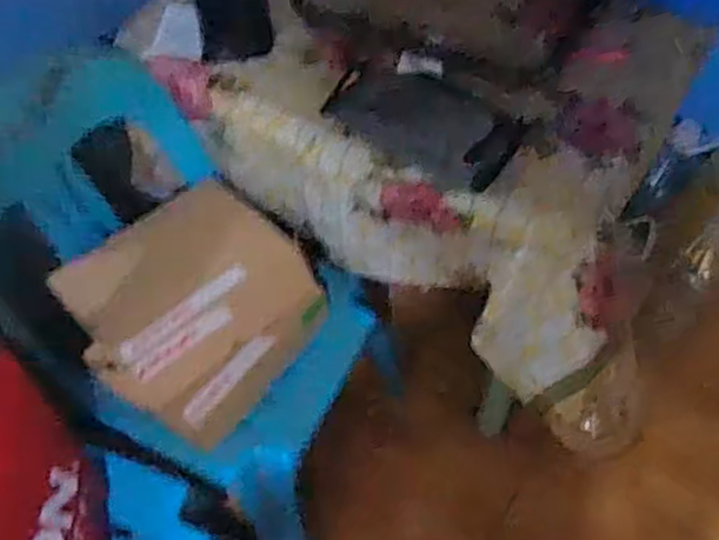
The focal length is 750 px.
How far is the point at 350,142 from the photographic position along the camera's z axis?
0.98 m

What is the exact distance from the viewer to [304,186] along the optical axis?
1.09 m

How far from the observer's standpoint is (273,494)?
3.588ft

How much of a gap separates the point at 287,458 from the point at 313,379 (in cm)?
11.9

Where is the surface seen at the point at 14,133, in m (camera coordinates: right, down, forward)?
(-0.454, -0.181, 1.036)

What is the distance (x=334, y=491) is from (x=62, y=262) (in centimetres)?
69.2

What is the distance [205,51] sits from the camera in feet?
3.55

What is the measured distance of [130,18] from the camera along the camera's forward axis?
1.14 meters

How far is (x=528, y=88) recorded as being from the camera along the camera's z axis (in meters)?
1.01

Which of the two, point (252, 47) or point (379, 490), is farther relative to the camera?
point (379, 490)

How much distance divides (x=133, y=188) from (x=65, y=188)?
13.7 centimetres

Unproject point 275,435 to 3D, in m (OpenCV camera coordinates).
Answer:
(-0.118, 0.239, 1.093)

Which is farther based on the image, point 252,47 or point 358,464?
point 358,464

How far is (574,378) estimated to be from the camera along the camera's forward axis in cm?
100.3

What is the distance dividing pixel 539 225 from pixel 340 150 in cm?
28.0

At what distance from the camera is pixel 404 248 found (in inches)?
44.10

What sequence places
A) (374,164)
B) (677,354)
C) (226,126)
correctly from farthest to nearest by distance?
(677,354)
(226,126)
(374,164)

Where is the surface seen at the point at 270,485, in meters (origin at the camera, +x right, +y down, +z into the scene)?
(-0.126, 0.308, 1.086)

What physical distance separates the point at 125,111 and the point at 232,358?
1.403 ft

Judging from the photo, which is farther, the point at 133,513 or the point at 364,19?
the point at 364,19

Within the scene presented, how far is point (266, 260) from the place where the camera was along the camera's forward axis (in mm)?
1077

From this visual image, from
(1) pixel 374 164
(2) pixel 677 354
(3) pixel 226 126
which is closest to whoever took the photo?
(1) pixel 374 164

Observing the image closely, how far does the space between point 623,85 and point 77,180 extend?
2.636ft
